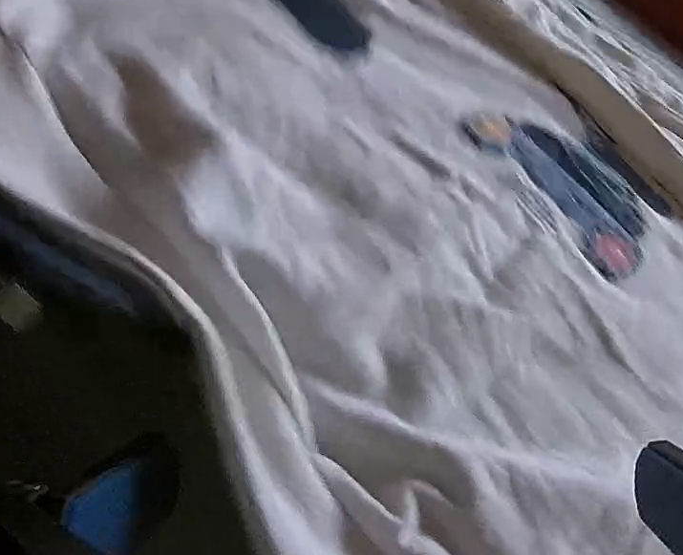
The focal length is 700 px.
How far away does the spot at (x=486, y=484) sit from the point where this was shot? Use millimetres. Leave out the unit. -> 174
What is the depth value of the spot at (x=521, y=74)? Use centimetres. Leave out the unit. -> 36.9
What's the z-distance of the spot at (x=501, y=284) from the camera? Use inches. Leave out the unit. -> 9.2
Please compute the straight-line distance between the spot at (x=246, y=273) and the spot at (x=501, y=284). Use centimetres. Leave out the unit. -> 9.1
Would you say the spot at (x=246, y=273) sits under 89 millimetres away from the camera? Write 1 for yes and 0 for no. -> 0
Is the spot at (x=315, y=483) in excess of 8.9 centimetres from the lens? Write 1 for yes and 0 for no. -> 1
